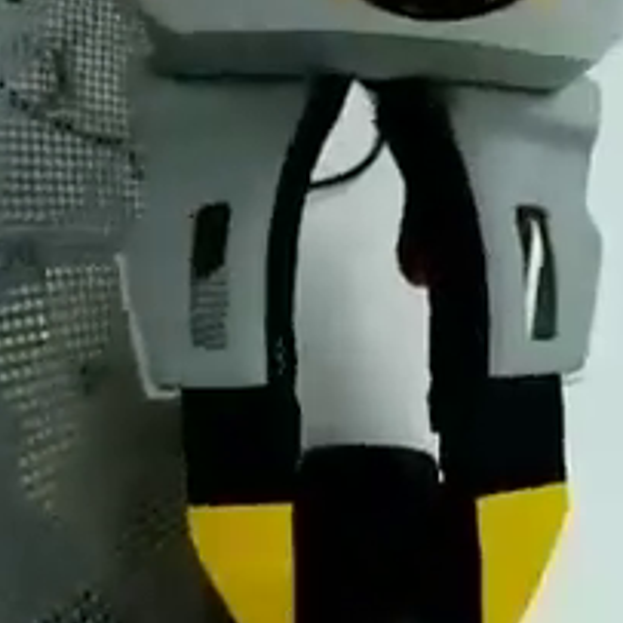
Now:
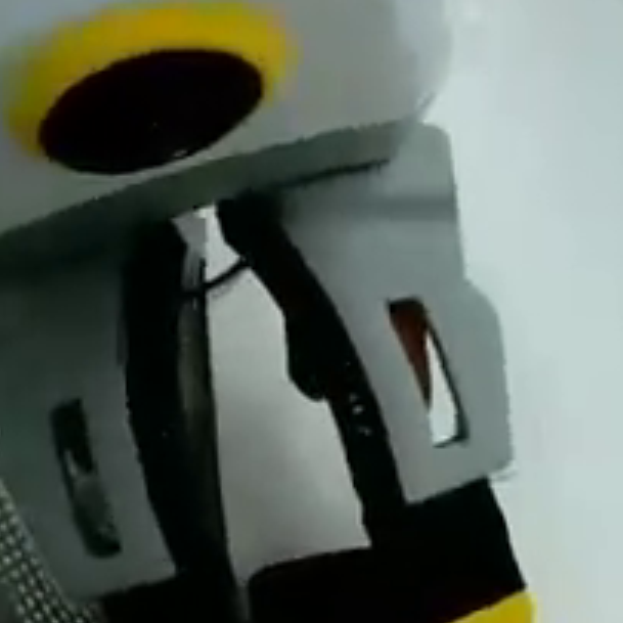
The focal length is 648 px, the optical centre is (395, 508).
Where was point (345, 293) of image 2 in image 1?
[484, 187]
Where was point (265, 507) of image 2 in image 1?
[330, 380]
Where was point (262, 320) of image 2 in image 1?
[366, 220]
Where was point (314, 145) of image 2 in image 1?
[515, 57]
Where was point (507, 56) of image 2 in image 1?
out of view
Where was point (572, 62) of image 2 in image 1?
out of view
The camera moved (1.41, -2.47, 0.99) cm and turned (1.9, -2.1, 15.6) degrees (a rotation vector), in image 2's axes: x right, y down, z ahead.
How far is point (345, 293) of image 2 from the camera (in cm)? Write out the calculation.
Match in image 1: (484, 187)
Lens distortion: too large to triangulate
Depth by eye ≈ 9.9 cm
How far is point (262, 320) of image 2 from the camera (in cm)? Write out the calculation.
Match in image 1: (366, 220)
Lens distortion: too large to triangulate
Depth by eye ≈ 23.2 cm
